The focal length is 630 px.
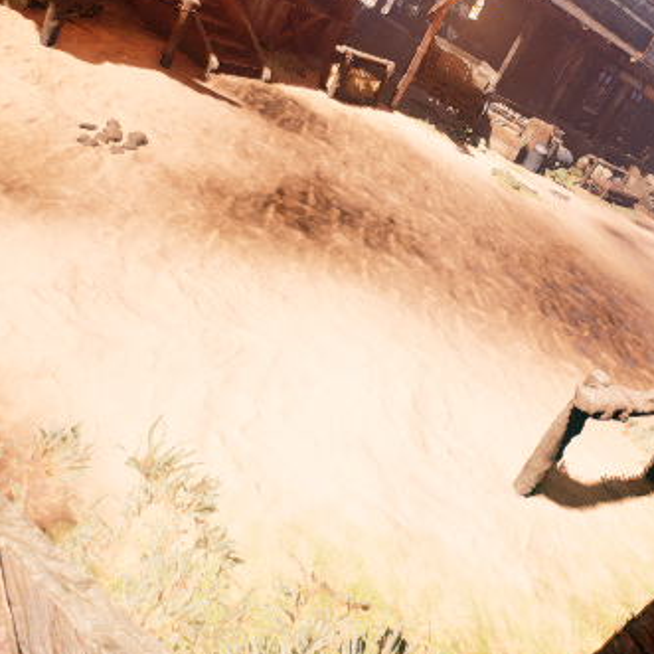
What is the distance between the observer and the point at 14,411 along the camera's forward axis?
119 inches

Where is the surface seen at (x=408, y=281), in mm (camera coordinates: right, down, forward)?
(768, -436, 5871)

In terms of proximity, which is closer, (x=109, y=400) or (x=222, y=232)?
(x=109, y=400)

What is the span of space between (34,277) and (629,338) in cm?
637

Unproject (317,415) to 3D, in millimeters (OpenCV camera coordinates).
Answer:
(-27, 471, 3778)

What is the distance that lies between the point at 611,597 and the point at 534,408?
1595 millimetres

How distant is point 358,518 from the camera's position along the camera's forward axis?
3.32m

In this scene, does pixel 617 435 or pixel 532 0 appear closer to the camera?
pixel 617 435

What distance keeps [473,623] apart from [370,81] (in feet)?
33.0

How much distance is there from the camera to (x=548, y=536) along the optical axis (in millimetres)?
3790

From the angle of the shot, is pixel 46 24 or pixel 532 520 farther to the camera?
pixel 46 24

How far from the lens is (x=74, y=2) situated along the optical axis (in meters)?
8.23

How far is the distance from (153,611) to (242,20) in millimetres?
9047

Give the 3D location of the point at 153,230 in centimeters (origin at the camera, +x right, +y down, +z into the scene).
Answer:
(-119, -71, 467)

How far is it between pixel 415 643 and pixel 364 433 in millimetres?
1183

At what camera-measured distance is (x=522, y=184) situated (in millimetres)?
11989

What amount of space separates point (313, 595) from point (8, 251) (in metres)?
2.46

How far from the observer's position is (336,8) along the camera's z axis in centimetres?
1282

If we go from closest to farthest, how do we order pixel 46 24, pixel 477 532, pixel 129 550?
pixel 129 550 < pixel 477 532 < pixel 46 24

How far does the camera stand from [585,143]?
18.0 meters

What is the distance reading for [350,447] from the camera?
3715mm

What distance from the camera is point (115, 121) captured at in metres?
5.74

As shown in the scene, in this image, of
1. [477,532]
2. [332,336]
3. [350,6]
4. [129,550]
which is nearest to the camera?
[129,550]
